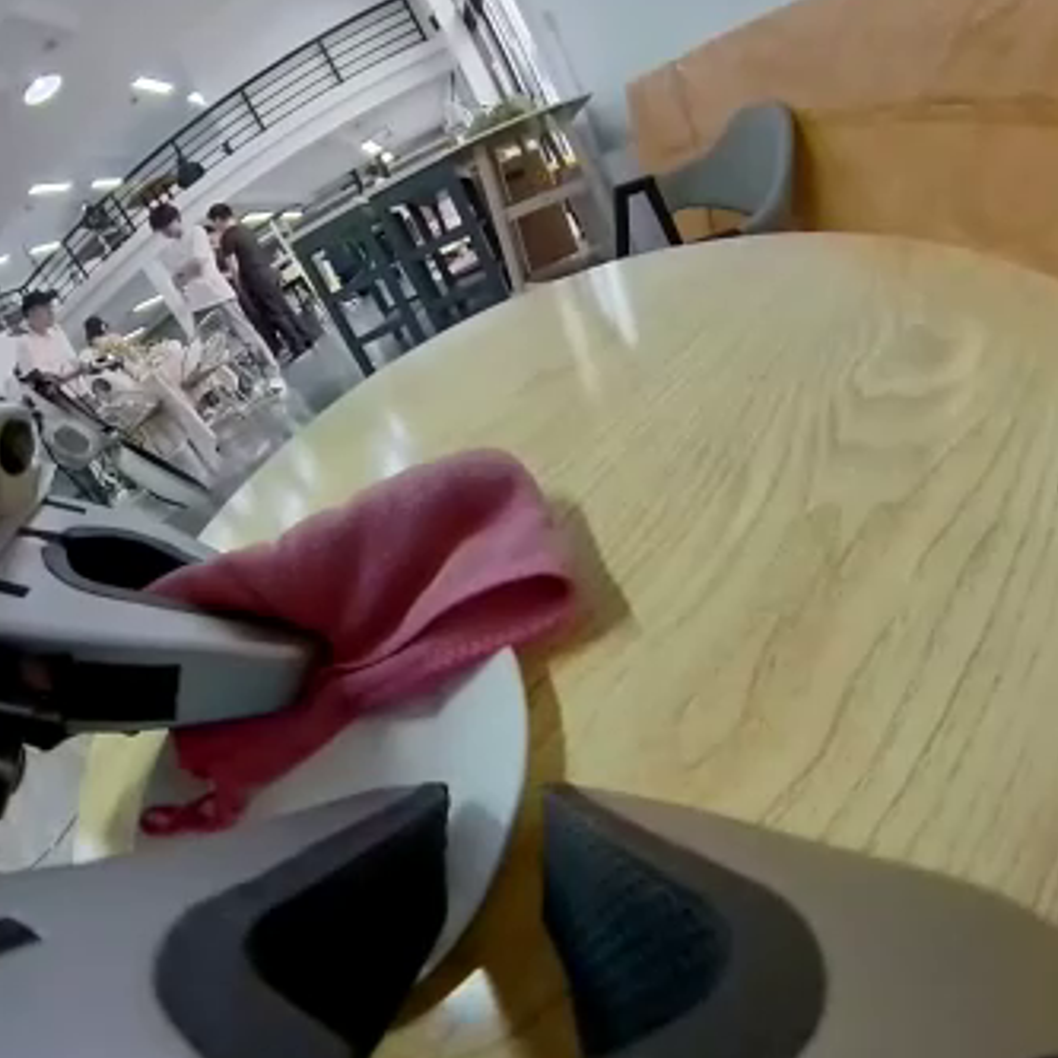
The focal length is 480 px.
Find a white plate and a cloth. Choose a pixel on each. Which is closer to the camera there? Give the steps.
White plate: pixel (462, 738), depth ≈ 13.6 cm
Cloth: pixel (440, 567), depth ≈ 16.3 cm
Compare the depths: 13.6 < 16.3
Closer to the camera: white plate
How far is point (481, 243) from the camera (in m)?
2.03
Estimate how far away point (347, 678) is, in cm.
15.2
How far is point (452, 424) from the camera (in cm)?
28.8
